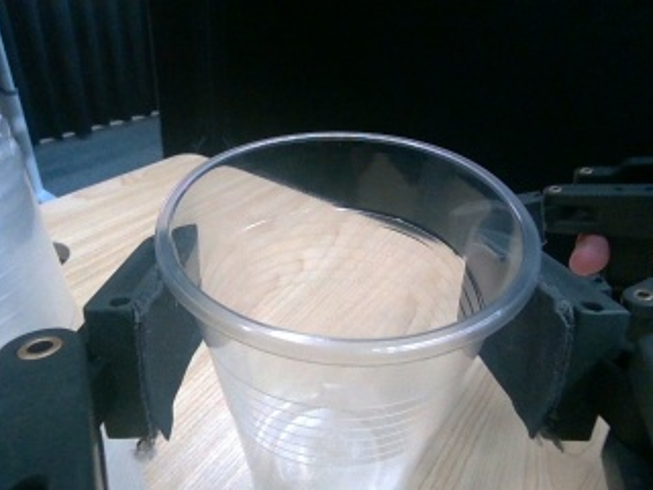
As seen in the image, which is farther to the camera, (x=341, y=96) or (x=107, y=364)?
(x=341, y=96)

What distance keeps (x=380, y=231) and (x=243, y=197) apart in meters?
0.041

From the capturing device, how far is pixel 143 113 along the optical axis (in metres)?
2.505

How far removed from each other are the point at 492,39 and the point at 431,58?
0.119m

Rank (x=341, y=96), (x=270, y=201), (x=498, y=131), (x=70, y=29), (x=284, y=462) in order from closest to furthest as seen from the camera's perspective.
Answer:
(x=284, y=462)
(x=270, y=201)
(x=498, y=131)
(x=341, y=96)
(x=70, y=29)

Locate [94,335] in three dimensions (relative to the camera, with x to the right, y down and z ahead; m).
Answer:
(-0.038, 0.015, 0.069)

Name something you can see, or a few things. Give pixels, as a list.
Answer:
- thin clear plastic cup (349, 297)

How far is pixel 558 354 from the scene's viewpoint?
72 mm

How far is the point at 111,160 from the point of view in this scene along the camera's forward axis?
195.4 centimetres

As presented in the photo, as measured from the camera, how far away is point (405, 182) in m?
0.112

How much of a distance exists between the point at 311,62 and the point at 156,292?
1.089m

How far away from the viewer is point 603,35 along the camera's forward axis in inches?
30.76

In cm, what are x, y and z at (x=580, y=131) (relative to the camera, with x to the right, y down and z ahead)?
(46.4, -20.8, 84.7)

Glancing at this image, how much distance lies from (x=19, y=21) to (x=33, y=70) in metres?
0.201

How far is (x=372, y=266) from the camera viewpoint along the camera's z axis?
13.2cm

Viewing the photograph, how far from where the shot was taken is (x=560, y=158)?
2.885 ft

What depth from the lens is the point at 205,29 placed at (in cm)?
117.9

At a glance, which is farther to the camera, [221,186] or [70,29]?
[70,29]
